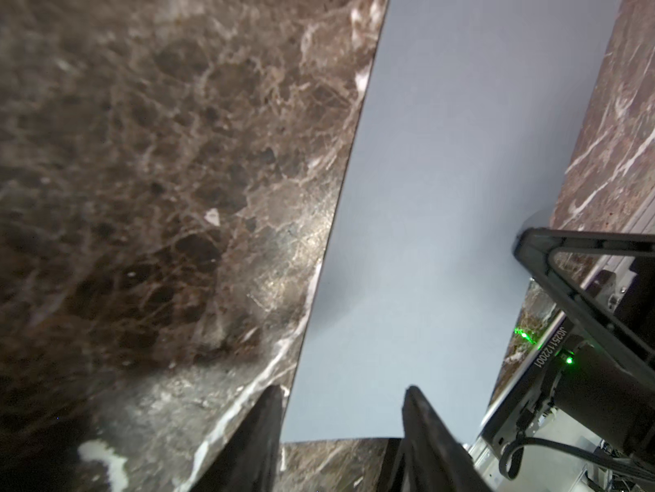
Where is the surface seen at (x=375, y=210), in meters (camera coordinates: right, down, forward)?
(0.019, -0.013, 0.108)

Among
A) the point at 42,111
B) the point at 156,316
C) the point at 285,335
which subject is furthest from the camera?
the point at 285,335

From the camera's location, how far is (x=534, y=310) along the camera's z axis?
21.3 cm

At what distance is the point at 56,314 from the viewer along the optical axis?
0.245 ft

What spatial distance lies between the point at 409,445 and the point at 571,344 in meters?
0.245

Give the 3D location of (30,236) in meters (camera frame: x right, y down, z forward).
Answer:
(-0.069, -0.002, 0.068)

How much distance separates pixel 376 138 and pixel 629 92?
22.1 centimetres

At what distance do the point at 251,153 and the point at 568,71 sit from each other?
0.535 ft

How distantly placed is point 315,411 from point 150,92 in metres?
0.127

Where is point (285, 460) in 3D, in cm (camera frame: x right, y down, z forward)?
(-1.9, 9.4, 13.0)

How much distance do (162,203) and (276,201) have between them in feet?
0.104

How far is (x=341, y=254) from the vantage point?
0.108m

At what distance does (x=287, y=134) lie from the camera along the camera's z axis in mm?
87

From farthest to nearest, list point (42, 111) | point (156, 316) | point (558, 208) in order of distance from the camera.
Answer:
point (558, 208), point (156, 316), point (42, 111)

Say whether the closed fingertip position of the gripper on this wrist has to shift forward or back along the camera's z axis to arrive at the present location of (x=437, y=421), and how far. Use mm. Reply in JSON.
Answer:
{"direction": "back", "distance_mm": 19}

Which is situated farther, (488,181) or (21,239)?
(488,181)

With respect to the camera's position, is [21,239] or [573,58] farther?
[573,58]

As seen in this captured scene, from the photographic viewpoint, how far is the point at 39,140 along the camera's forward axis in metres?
0.064

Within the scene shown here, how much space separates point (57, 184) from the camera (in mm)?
67

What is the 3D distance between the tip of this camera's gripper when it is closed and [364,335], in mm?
33

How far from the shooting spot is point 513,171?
0.132 meters

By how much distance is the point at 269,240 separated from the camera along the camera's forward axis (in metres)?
0.094

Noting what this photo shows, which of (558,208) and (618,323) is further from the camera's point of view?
(558,208)

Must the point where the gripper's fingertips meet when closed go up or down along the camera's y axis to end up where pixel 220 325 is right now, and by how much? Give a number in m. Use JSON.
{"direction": "up", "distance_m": 0.025}

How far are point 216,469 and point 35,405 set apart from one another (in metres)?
0.057

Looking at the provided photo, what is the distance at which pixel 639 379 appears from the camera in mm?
119

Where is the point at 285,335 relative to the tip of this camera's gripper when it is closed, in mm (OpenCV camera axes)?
(-22, -17, 14)
